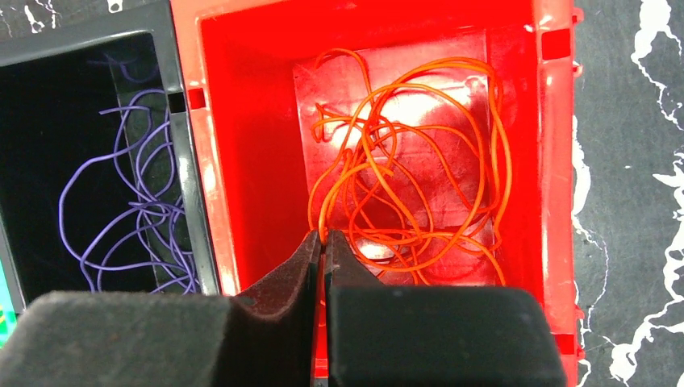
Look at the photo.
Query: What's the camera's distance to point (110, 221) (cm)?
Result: Depth: 20.9 cm.
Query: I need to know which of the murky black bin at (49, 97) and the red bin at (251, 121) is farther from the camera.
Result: The murky black bin.
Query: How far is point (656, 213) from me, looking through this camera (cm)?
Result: 16.1 cm.
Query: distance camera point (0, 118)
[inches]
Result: Approximately 6.3 in.
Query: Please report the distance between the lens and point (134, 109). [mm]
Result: It's about 218 mm away.
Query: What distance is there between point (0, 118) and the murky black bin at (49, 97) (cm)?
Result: About 2.6 cm, straight-line.
